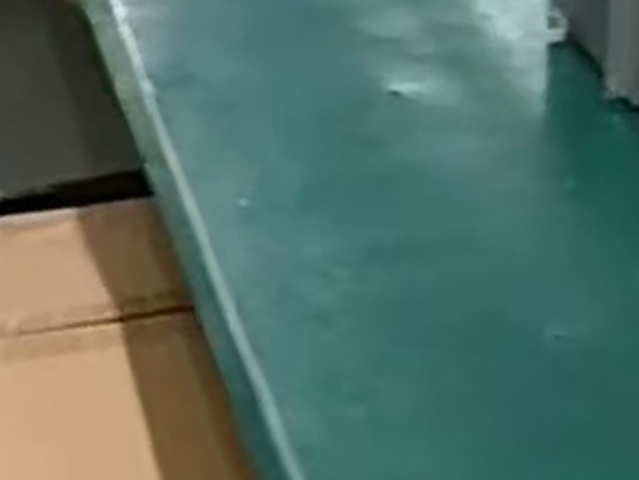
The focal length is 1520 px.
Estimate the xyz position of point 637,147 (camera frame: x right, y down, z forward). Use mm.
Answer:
(190, -56, 900)

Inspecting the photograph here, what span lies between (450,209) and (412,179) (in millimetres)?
34

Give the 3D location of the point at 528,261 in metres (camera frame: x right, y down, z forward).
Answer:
(0.112, 0.011, 0.813)

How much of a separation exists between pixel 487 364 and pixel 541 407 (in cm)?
4.8

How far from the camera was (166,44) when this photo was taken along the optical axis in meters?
0.977

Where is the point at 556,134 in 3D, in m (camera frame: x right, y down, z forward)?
(0.143, -0.065, 0.920)

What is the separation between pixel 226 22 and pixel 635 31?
0.288 m

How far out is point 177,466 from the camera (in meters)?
0.809

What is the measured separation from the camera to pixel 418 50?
3.237 ft

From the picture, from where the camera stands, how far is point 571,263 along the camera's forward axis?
809 millimetres

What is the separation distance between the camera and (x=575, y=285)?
0.774 metres

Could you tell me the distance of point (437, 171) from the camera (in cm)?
89.7

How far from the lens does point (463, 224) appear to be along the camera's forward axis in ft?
2.818

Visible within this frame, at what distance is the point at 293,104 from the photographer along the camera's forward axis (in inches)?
37.04

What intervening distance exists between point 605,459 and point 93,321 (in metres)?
0.403

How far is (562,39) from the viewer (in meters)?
0.962
